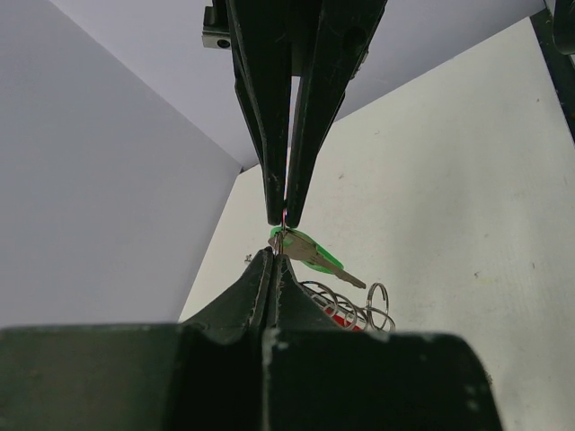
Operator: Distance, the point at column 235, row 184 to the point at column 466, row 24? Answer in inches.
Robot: Around 24.2 inches, point to point.
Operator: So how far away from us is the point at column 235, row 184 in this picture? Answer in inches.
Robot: It's 37.3 inches away.
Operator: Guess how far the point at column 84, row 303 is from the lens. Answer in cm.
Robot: About 63.3 centimetres.
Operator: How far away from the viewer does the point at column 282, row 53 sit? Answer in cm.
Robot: 11.7 centimetres.
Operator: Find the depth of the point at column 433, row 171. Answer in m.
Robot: Roughly 0.479 metres.
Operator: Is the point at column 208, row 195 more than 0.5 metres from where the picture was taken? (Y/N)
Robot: Y.
